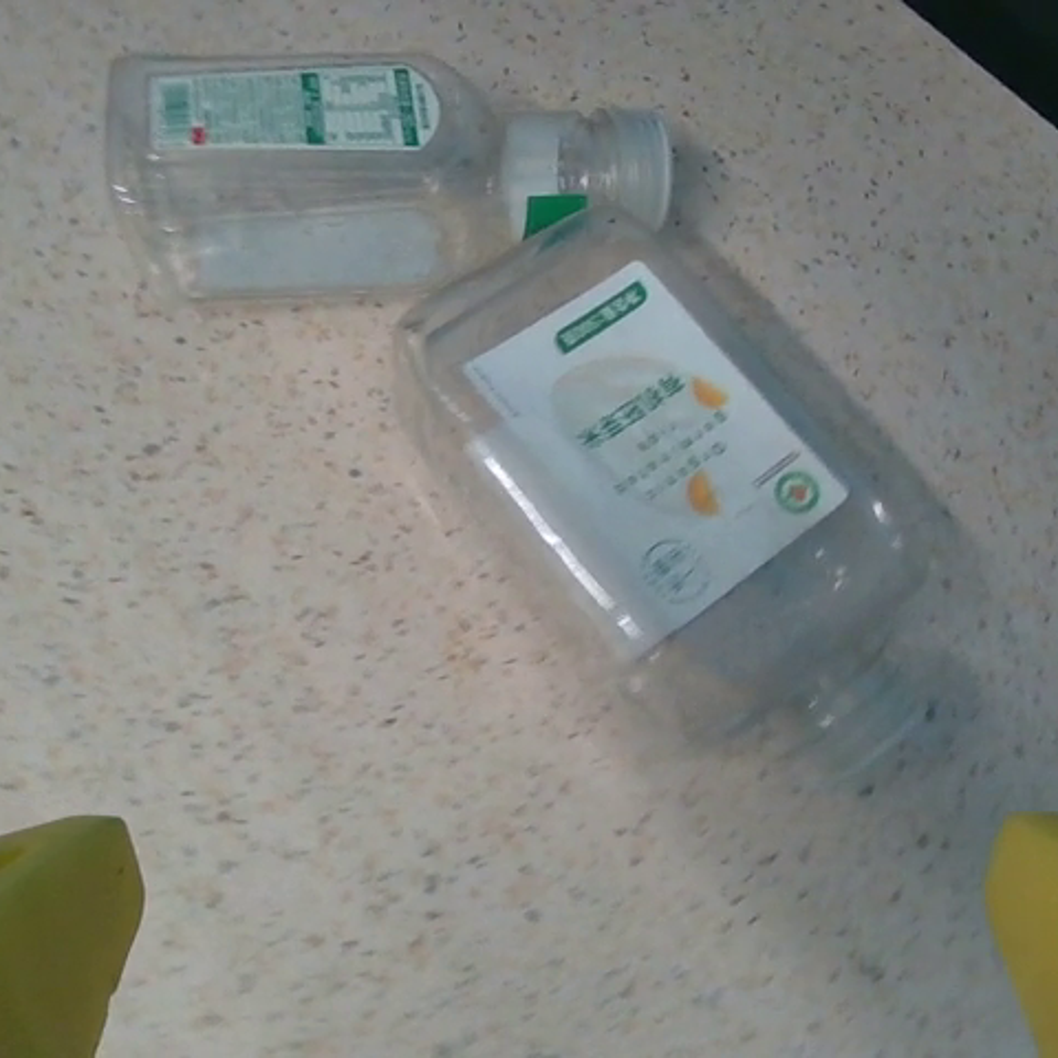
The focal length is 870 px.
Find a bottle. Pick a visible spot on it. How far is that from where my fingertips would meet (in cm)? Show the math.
Where the fingertips would meet: at (560, 858), depth ≈ 9.3 cm
Bottle: at (311, 175), depth ≈ 23.4 cm
Forward = object depth - fingertip depth = 23.4 - 9.3 = 14.1 cm
Right of the fingertips ≈ -6.6 cm
Down from the fingertips ≈ -13.3 cm
Total distance = √(forward² + right² + down²) = √(14.1² + (-6.6)² + (-13.3)²) = 20.5 cm
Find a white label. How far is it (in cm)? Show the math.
Position in the image: (664, 479)
Edges: (543, 318), (742, 578)
Size in the image = √((742 - 543)² + (578 - 318)²) = 327 px
Real size ≈ 8.6 cm
Distance from the camera = focal length × real size / size in the image = 870 × 8.6 / 327 = 22.9 cm
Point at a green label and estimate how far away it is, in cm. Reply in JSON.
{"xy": [624, 303], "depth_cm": 23.2}
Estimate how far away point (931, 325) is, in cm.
30.2
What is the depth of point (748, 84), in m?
0.334
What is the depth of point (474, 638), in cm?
25.2
